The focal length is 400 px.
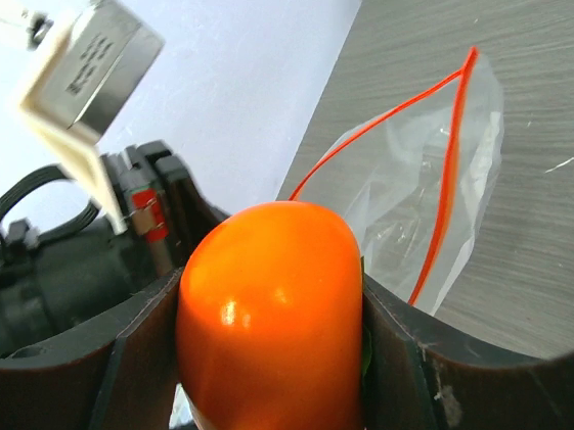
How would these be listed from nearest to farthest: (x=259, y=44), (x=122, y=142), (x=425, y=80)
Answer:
1. (x=425, y=80)
2. (x=122, y=142)
3. (x=259, y=44)

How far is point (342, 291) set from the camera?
0.105m

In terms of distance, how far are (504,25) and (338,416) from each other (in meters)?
0.481

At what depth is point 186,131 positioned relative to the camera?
25.96 inches

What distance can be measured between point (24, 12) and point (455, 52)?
0.467 meters

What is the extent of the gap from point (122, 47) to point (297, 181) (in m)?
0.558

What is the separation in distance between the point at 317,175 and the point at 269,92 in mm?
200

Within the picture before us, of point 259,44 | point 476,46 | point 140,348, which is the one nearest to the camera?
point 140,348

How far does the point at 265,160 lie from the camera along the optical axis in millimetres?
738

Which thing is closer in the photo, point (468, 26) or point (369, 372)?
point (369, 372)

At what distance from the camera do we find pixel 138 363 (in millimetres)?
91

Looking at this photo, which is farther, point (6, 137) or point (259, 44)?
point (259, 44)

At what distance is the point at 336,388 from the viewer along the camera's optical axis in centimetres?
9.8

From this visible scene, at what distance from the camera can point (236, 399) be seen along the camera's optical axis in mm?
97

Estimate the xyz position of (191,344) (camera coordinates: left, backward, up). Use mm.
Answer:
(25, -104, -34)

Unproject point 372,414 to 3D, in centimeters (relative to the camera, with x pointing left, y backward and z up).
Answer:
(-2.4, -11.1, -5.6)

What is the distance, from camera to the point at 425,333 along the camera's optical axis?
87 millimetres

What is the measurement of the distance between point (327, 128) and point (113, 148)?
0.336m

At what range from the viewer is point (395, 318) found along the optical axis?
0.320 ft

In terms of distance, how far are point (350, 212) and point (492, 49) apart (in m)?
0.239

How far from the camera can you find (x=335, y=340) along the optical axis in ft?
0.326

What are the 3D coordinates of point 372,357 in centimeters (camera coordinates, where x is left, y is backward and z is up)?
(-2.4, -11.2, -4.0)

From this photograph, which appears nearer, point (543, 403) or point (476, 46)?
point (543, 403)
